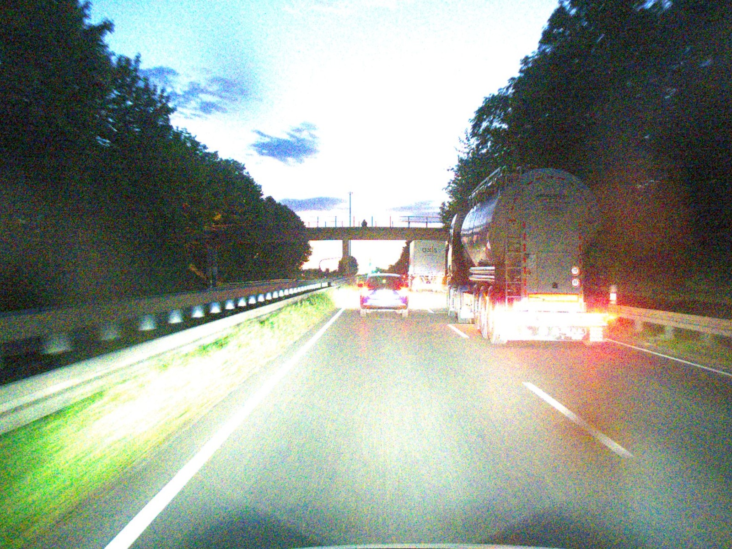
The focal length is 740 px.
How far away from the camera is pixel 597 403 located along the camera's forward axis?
8546mm

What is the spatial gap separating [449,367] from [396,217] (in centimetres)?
6182

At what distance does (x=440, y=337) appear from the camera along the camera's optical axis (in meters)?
17.0

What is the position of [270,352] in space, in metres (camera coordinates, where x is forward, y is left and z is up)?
(13.01, 1.67, -1.31)

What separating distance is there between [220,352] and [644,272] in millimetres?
23530

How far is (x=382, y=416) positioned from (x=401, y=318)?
16.6 meters

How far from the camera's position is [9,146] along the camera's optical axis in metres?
33.1

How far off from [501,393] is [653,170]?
18.8 meters

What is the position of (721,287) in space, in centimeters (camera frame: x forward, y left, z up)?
(2383, -1170, -42)

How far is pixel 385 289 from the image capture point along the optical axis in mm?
24092

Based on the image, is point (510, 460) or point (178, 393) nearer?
point (510, 460)

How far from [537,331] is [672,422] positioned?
7.62 meters

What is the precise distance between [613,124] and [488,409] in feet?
62.3

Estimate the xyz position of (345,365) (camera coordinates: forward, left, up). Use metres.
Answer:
(11.85, 0.33, -1.39)

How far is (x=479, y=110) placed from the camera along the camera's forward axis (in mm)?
37903

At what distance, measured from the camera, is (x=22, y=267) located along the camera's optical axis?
37430mm

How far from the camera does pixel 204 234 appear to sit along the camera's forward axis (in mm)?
70793

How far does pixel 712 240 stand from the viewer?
2310cm

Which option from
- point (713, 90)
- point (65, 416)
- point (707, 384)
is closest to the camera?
point (65, 416)

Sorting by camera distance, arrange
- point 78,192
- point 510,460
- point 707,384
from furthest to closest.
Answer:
point 78,192, point 707,384, point 510,460

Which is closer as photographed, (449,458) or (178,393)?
(449,458)

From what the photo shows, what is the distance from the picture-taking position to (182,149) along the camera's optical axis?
2286 inches

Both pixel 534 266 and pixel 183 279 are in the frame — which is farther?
pixel 183 279
